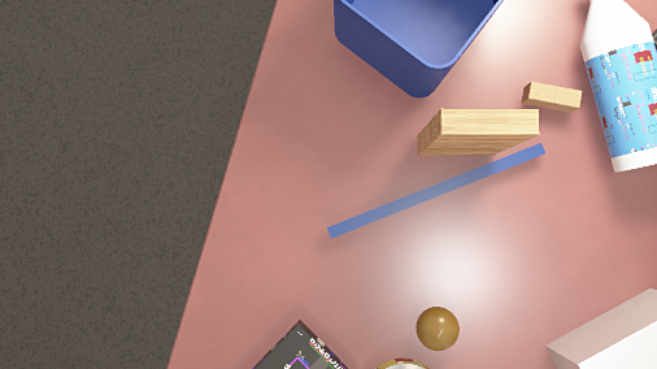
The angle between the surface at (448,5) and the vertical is 90°.
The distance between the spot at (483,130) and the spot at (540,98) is 0.165 m.
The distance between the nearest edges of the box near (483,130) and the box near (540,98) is 0.046 m.
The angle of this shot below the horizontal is 86°.
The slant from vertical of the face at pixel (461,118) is 90°.
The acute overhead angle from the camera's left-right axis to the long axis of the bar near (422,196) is 21°.
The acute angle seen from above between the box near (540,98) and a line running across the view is 11°.
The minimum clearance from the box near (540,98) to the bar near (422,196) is 0.040 m.
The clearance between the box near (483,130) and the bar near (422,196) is 0.006 m.
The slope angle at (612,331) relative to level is 90°.
